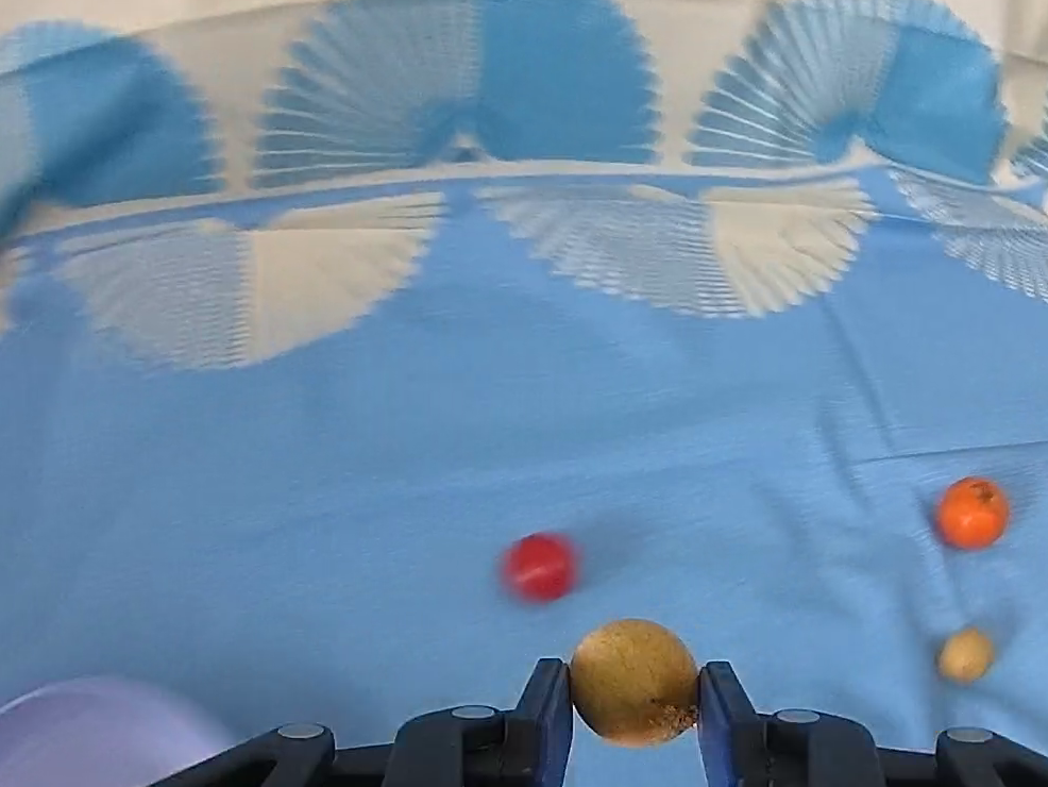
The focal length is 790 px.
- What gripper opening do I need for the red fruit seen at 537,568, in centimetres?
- The red fruit seen at 537,568 measures 3.5 cm across.
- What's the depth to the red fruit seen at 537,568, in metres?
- In camera coordinates, the red fruit seen at 537,568 has a depth of 0.338 m.
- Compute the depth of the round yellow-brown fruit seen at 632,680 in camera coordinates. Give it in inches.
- The distance from the camera to the round yellow-brown fruit seen at 632,680 is 5.3 in.
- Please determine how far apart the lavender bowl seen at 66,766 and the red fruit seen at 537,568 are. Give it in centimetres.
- The straight-line distance between the lavender bowl seen at 66,766 and the red fruit seen at 537,568 is 23.4 cm.
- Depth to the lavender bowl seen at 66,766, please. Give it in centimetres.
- The distance from the camera to the lavender bowl seen at 66,766 is 26.0 cm.
